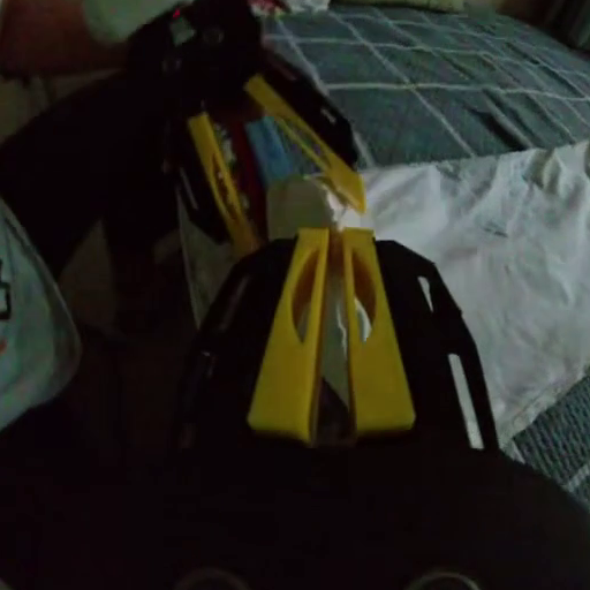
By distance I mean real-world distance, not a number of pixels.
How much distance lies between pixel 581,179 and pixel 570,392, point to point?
around 36.4cm
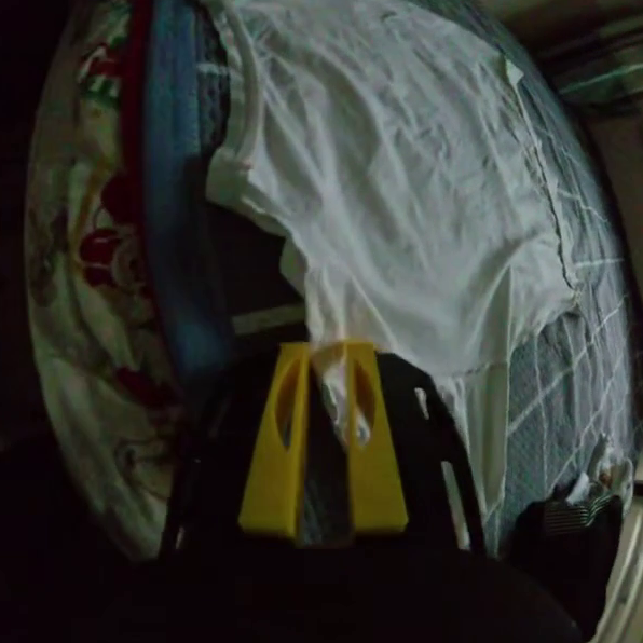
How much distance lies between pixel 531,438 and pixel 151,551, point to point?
around 47.5cm
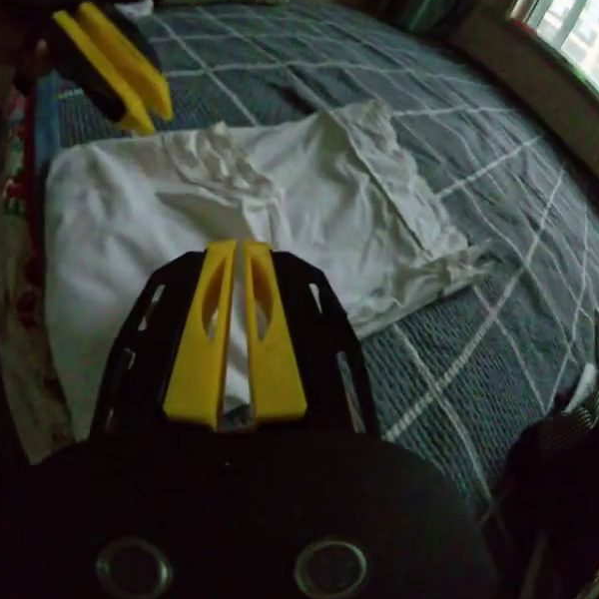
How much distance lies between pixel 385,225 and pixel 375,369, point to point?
around 16.8cm
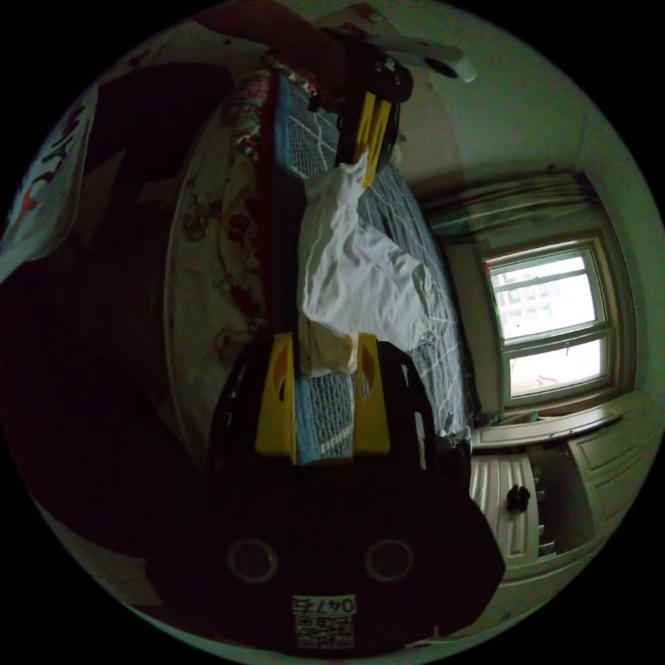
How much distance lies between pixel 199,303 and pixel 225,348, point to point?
around 4.7cm
